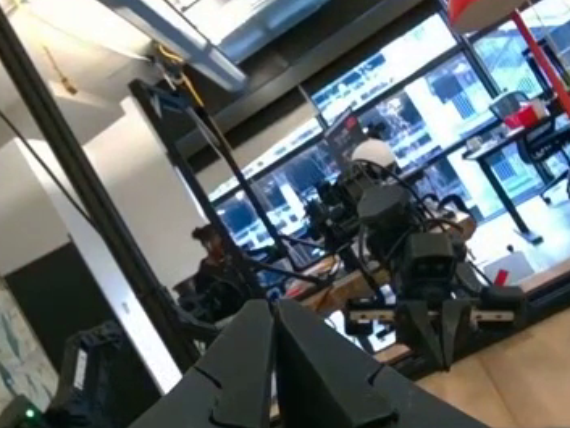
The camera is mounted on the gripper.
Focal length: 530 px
Input: Identify whichever of the spot at pixel 222,15 and the spot at pixel 457,13 lies farther from the camera.
Output: spot at pixel 222,15
Input: Identify whichever of the spot at pixel 149,23 and the spot at pixel 99,134 lies farther from the camera.
Output: spot at pixel 99,134
Input: Identify whichever of the spot at pixel 247,234 and the spot at pixel 285,151 lies farther from the camera.
Output: spot at pixel 285,151
Input: Straight-line distance, the spot at pixel 285,151 to the spot at pixel 99,134? (Unit: m)
Output: 1.63
Input: Where along the depth axis is the spot at pixel 202,21, counting from the camera? (Unit: m)
Output: 4.27
Input: How far would I have to move to get from the spot at pixel 222,15 to the spot at pixel 457,13 in a straight line? (Unit: m)
Output: 3.95
Input: Find the real distance, not the image one, between the spot at pixel 247,234 and the spot at pixel 202,21. (Unit: m)
Output: 1.77
